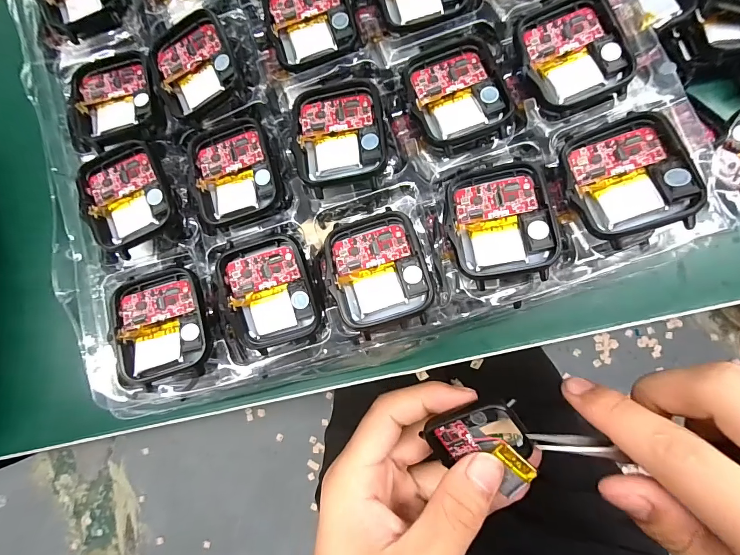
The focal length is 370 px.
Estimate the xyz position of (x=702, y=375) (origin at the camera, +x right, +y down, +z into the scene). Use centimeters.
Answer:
(12.0, 3.5, 13.3)

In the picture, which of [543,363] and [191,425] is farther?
[191,425]

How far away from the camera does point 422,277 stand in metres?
0.141

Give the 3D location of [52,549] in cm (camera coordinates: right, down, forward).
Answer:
(-79.5, 68.1, 92.2)

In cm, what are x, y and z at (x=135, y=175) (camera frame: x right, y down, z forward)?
(-10.4, -4.5, 16.4)

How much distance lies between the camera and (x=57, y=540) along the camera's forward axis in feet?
3.062

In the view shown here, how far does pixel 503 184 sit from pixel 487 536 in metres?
0.297

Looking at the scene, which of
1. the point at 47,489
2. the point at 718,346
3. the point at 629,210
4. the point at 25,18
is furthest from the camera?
the point at 47,489

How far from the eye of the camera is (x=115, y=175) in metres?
0.164

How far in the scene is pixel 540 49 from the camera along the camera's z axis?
0.151 m

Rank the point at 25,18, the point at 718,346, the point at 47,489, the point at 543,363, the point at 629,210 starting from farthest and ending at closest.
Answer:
the point at 47,489, the point at 718,346, the point at 543,363, the point at 25,18, the point at 629,210

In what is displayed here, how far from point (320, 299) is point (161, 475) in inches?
40.86

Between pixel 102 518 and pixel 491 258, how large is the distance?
120.3cm

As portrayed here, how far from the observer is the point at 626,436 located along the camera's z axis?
0.140 m

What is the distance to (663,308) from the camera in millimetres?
186

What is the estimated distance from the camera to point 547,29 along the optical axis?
5.94 inches

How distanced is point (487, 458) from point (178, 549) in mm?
1086

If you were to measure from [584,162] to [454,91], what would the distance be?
59 millimetres

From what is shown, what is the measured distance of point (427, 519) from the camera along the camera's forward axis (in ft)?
0.525

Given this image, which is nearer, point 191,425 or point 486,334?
point 486,334

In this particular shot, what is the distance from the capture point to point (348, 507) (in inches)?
6.43

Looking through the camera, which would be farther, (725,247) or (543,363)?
(543,363)

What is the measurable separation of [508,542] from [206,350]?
0.295 meters
